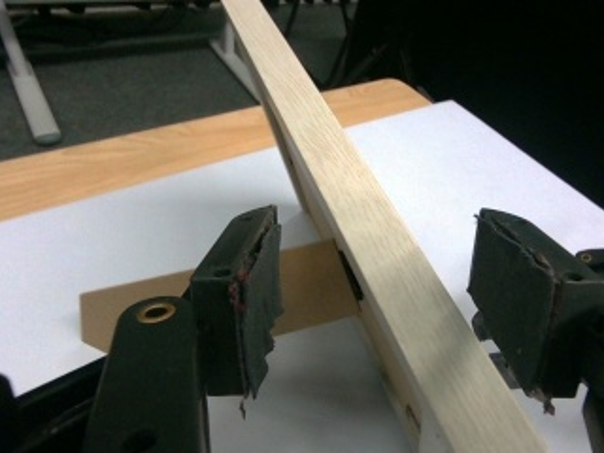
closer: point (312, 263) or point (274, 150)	Point (312, 263).
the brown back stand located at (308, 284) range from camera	0.20 meters.
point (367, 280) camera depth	0.09 meters.
